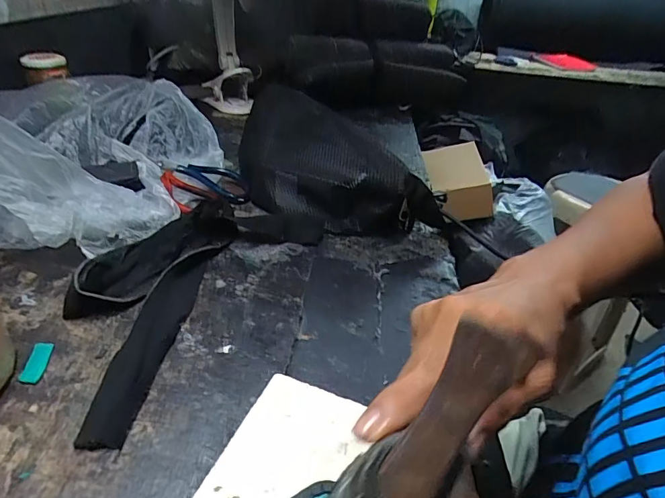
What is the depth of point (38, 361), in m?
0.302
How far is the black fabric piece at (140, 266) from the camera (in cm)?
40.1
